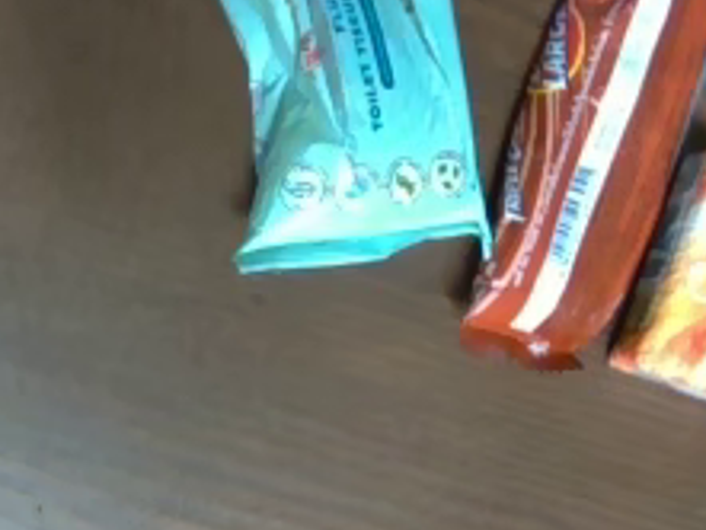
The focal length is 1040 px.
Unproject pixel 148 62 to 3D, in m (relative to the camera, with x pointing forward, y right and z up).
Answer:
(0.319, -0.064, 0.062)

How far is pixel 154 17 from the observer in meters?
0.320

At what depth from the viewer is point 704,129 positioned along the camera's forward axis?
0.377 m

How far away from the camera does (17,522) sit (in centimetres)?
30.8

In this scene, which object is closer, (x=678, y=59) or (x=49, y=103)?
(x=49, y=103)

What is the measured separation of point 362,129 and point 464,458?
0.121 m

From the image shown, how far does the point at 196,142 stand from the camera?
0.324 metres

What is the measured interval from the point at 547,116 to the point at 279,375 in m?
0.114

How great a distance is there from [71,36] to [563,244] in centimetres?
16.2

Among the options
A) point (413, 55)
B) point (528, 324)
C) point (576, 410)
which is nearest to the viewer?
point (413, 55)

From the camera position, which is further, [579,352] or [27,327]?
[579,352]

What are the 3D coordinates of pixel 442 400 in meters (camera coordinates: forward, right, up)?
(0.350, 0.028, -0.045)

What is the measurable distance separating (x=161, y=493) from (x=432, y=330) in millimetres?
103

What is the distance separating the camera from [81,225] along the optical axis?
31.3cm

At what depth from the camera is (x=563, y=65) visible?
1.105ft

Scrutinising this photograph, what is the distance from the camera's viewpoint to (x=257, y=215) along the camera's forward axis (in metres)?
0.303

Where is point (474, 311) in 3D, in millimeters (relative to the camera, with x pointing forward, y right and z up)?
(332, 36, -15)

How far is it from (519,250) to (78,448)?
0.149 meters

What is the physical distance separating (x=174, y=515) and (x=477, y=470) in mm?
103

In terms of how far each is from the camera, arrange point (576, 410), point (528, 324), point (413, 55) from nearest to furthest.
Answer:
1. point (413, 55)
2. point (528, 324)
3. point (576, 410)

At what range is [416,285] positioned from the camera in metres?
0.347

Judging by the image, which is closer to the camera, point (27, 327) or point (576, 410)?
point (27, 327)

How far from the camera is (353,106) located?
0.298 metres
